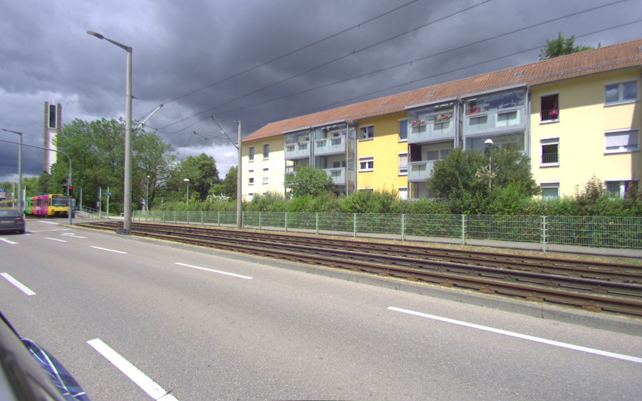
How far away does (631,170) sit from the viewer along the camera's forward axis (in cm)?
1770

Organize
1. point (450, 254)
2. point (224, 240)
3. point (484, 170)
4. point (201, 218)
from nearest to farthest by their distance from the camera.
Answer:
point (450, 254)
point (484, 170)
point (224, 240)
point (201, 218)

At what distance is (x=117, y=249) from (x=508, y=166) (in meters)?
15.7

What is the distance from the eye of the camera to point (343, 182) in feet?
90.4

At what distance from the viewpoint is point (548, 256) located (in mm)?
9291

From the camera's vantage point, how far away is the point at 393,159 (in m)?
26.7

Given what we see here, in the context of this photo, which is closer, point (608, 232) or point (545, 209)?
point (608, 232)

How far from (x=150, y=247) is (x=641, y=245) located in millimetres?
16472

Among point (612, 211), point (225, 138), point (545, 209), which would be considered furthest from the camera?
point (225, 138)

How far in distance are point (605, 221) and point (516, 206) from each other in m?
2.68

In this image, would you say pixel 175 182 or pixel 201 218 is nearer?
pixel 201 218

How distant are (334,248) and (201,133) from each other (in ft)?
40.1

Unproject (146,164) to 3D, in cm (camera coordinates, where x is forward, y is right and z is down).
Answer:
(6542, -3330, -669)

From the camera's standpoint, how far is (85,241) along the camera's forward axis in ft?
47.6

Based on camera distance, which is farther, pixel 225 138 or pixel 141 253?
pixel 225 138

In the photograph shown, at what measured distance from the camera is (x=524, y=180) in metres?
14.7

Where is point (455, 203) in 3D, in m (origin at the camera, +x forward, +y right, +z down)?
(14.69, 6.13, 0.16)

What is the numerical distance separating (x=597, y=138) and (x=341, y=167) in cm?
1769

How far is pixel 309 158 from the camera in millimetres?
29943

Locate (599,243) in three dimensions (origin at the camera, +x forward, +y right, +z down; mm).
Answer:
(9636, 8189, 1244)

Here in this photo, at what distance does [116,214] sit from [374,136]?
163ft

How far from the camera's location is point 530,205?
42.1 ft

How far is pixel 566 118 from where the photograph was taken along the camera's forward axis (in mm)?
19537
